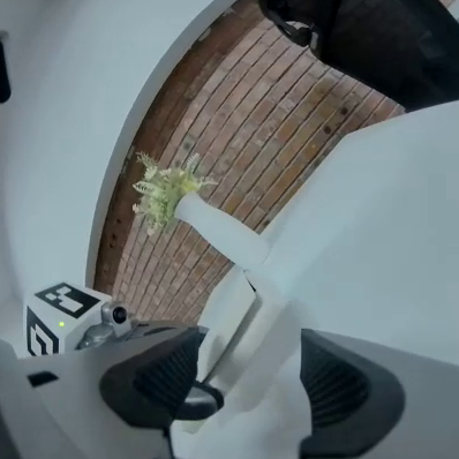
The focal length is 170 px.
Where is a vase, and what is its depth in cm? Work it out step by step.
Position in the image: (224, 232)
Opposite edges: (212, 245), (231, 216)
Span in the image = √((231 - 212)² + (245 - 216)²) = 35 px
True span ≈ 8.2 cm
Distance = focal length · true span / span in the image = 170 · 8.2 / 35 = 39.8 cm
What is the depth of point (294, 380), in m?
0.125
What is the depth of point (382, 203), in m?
0.171
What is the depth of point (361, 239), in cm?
17.3
